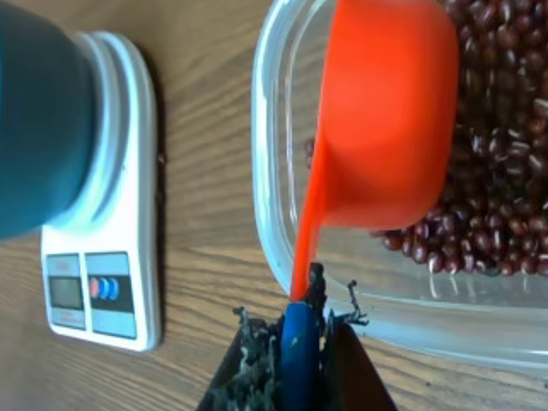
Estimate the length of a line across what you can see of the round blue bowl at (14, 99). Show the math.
Physical size ≈ 13.8 cm
Opposite edges: (2, 238), (20, 9)
Apparent size = √((20 − 2)² + (238 − 9)²) = 230 px
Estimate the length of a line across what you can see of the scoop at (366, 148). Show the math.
Physical size ≈ 3.0 cm
Opposite edges: (316, 141), (446, 161)
Apparent size = √((446 − 316)² + (161 − 141)²) = 132 px
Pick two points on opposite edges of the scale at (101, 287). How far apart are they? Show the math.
Physical size ≈ 21.0 cm
Opposite edges: (96, 33), (101, 343)
Apparent size = √((101 − 96)² + (343 − 33)²) = 310 px
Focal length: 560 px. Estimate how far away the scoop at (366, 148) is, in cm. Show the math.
Depth = focal length × physical size ÷ apparent size = 560 × 3.0 ÷ 132 = 12.7 cm
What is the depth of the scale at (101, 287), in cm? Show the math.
Depth = focal length × physical size ÷ apparent size = 560 × 21.0 ÷ 310 = 37.9 cm
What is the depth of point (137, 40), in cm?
41.2
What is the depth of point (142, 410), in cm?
35.6
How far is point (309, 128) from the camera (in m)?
0.19
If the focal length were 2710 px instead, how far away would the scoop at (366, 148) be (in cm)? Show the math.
Depth = focal length × physical size ÷ apparent size = 2710 × 3.0 ÷ 132 = 61.6 cm
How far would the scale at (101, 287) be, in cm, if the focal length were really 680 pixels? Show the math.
Depth = focal length × physical size ÷ apparent size = 680 × 21.0 ÷ 310 = 46.1 cm
